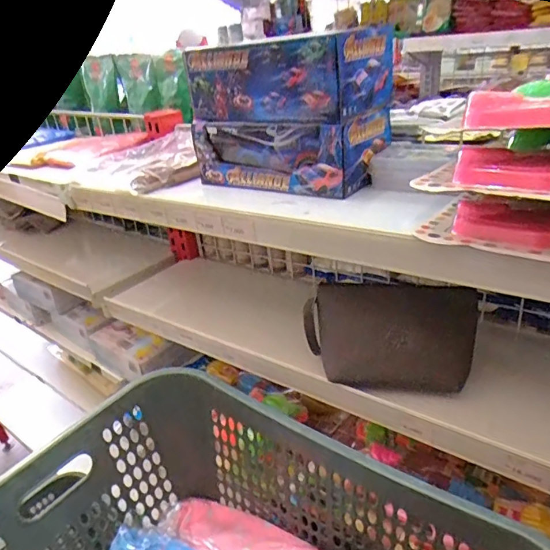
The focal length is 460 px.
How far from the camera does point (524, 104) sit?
0.385 meters

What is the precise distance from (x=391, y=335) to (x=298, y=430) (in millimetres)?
165

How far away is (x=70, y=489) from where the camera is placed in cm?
58.8

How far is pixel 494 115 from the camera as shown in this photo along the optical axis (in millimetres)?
373

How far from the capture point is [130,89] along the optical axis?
100.8 centimetres

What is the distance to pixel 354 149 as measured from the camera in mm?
589

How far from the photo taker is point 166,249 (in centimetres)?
114.5

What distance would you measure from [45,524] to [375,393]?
440mm

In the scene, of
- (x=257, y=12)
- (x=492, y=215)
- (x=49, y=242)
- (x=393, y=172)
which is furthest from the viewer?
(x=257, y=12)

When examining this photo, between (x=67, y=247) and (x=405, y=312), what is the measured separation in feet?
3.542

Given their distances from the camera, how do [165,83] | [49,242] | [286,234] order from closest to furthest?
[286,234]
[165,83]
[49,242]

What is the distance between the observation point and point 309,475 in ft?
1.934

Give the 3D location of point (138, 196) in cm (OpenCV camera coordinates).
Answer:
(-20.0, -11.4, 67.4)

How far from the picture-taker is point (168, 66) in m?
1.036

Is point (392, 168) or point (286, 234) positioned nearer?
point (286, 234)

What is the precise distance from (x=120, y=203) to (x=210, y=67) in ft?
0.796

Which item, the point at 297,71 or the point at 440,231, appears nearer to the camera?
the point at 440,231

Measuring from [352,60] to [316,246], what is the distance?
228mm

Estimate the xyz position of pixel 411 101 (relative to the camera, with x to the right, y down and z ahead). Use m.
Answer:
(0.562, -0.713, 1.888)

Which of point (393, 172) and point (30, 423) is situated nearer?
point (393, 172)

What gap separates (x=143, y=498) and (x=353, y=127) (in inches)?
23.48

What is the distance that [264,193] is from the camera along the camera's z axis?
2.182 ft

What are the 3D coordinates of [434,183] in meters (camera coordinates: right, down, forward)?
(0.140, -0.081, 0.404)
